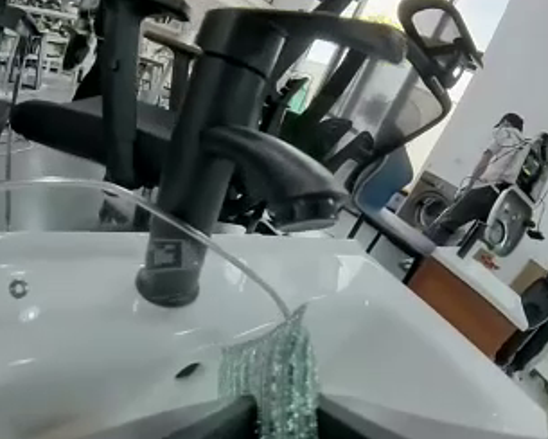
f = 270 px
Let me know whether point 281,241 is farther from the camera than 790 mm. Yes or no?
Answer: No
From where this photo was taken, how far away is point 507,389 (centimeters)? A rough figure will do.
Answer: Roughly 23 cm
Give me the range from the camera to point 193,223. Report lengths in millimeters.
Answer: Roughly 158 mm
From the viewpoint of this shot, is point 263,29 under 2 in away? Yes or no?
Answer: No
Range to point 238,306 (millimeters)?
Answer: Roughly 204 mm
